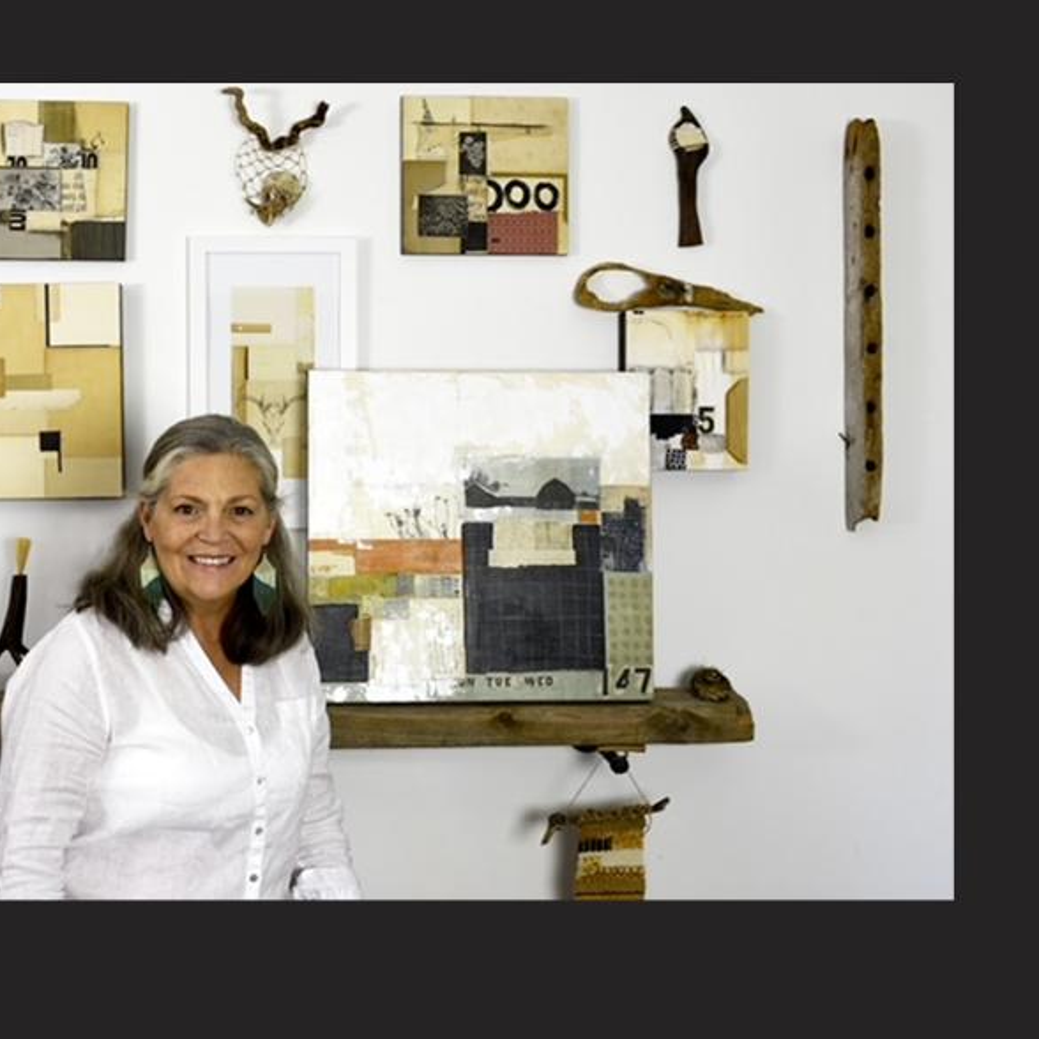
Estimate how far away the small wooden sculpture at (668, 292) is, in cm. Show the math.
Endpoints: (574, 303), (761, 307)
Actual size ≈ 38.5 cm
Apparent size = √((761 − 574)² + (307 − 303)²) = 187 px
Focal length ≈ 1320 px
Depth = focal length × actual size / apparent size = 1320 × 38.5 / 187 = 271.8 cm
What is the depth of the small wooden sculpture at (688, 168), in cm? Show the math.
Endpoints: (685, 105), (698, 247)
Actual size ≈ 29.3 cm
Apparent size = √((698 − 685)² + (247 − 105)²) = 143 px
Depth = focal length × actual size / apparent size = 1320 × 29.3 / 143 = 270.5 cm
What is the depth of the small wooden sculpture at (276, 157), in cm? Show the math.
Endpoints: (228, 86), (271, 225)
Actual size ≈ 29.8 cm
Apparent size = √((271 − 228)² + (225 − 86)²) = 145 px
Depth = focal length × actual size / apparent size = 1320 × 29.8 / 145 = 271.3 cm
